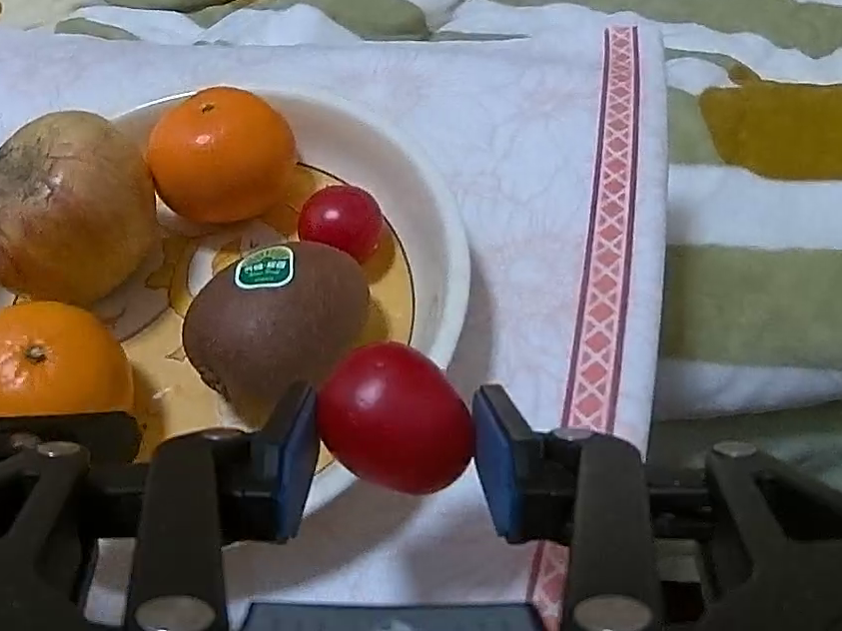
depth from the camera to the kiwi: That's 22.2 centimeters.
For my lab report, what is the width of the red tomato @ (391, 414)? Roughly 3.2 centimeters.
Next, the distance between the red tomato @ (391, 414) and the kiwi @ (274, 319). approx 9.3 centimeters
